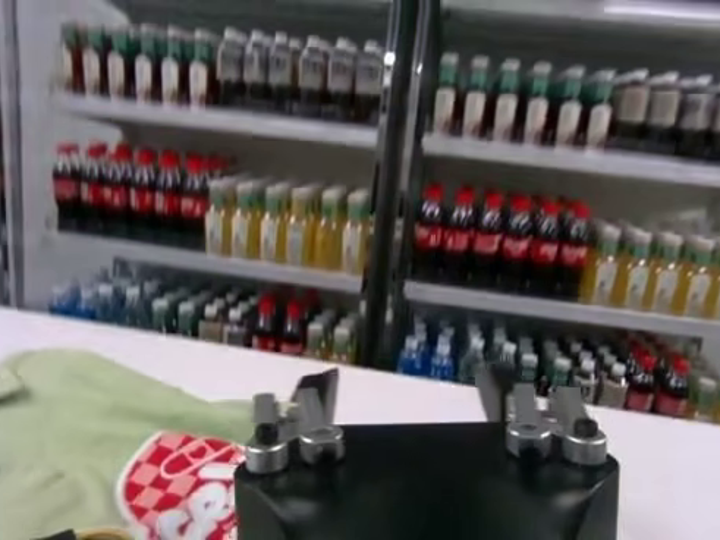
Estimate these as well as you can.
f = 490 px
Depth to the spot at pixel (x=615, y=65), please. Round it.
About 1.3 m.
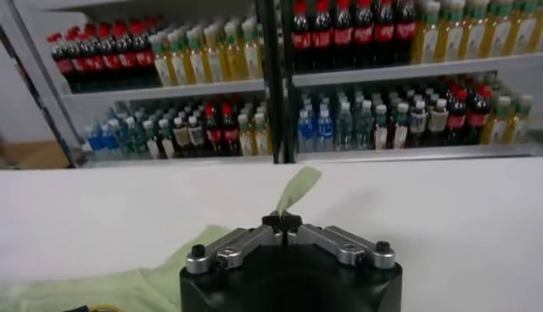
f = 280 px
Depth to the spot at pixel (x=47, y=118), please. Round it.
About 1.2 m.
